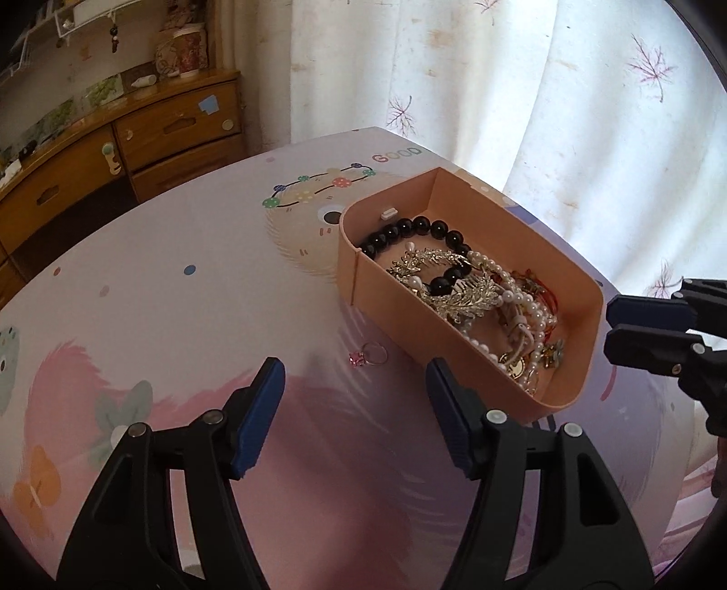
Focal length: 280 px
**For the log: distance between the spot at (343, 237) and the spot at (435, 242)? Use inches.**
roughly 4.2in

**From this vantage point, how far off is the spot at (395, 381)? Use inches.**
roughly 6.1in

**Estimate the camera's range to the spot at (206, 82). Use inches.**
roughly 19.2in

**What's the camera depth reading for the spot at (420, 125)? Use inches.**
roughly 13.9in

**The spot at (343, 237) is how far from the camera? Use inches.**
roughly 6.1in

**Between the spot at (395, 381) and the spot at (359, 347), what's the distance? Use inches.**
roughly 1.2in

**Is the spot at (359, 347) nearer to the camera than the spot at (435, 242), or the other way round?**
the spot at (359, 347)

